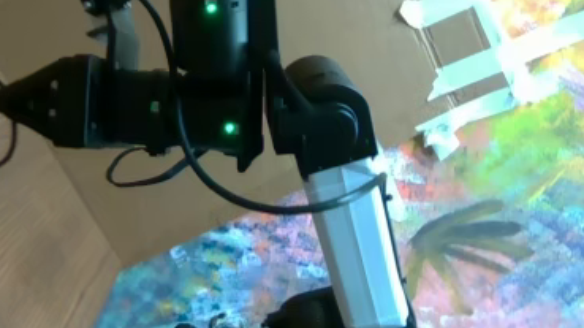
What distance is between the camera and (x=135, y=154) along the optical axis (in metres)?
1.02

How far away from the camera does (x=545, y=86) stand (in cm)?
106.0

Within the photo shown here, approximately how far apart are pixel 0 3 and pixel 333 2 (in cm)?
62.9

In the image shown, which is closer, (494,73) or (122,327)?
(494,73)

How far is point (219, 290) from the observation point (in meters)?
1.15

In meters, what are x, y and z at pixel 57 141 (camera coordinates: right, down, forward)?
(-0.171, -0.016, 0.354)

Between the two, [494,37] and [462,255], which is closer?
[494,37]

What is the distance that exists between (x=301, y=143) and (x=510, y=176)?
864mm

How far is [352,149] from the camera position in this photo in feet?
1.23

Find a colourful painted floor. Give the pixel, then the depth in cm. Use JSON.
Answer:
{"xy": [561, 198], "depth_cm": 114.1}

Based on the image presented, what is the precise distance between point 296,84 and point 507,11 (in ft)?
2.55

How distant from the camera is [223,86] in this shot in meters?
0.36

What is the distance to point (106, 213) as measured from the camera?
1.05m

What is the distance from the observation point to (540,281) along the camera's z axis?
1199mm

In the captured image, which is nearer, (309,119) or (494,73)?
(309,119)

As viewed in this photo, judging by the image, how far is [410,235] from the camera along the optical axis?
113.8cm

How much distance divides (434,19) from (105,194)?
2.393 feet

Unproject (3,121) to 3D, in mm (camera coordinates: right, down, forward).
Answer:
(-523, -78, 867)
